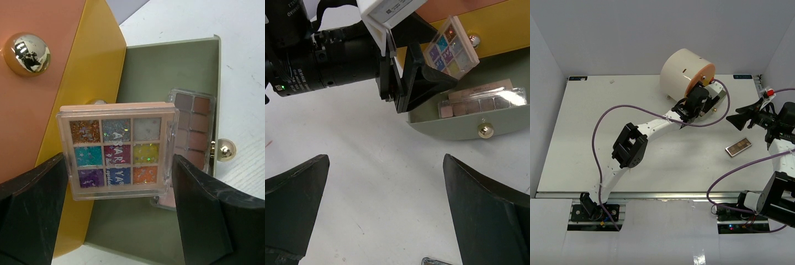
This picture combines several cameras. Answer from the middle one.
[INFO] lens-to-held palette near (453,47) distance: 27.1 cm
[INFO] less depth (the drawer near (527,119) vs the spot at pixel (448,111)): The drawer near (527,119)
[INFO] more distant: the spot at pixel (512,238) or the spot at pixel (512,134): The spot at pixel (512,134)
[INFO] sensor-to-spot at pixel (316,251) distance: 35.7 cm
